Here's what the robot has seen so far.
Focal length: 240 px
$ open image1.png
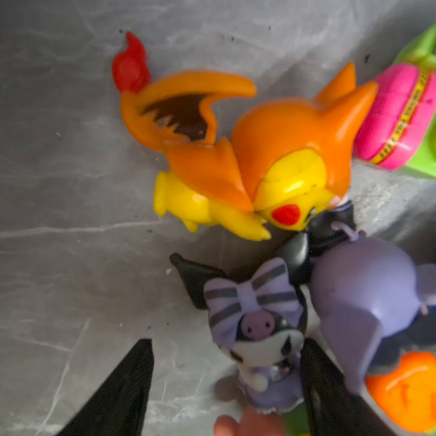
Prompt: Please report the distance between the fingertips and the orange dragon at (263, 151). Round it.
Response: ~7 cm

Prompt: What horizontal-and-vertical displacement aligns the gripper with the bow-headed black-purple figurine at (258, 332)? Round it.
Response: 1 cm to the right / 2 cm up

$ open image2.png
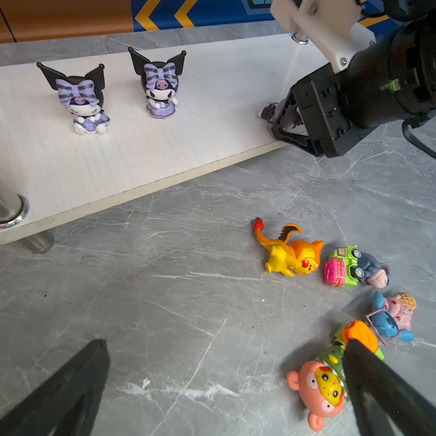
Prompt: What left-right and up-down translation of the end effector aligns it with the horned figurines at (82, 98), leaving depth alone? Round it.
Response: 13 cm to the left / 8 cm up

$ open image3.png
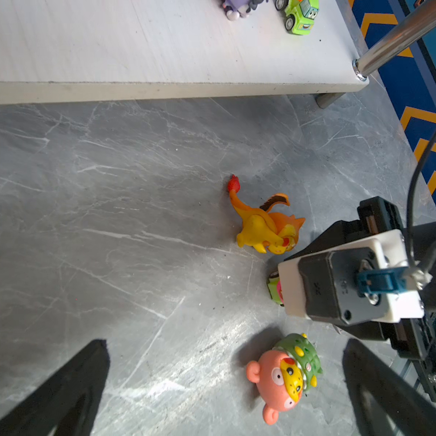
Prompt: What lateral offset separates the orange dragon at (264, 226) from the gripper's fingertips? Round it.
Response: 3 cm to the right

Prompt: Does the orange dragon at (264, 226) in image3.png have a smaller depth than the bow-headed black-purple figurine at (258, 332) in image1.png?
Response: no

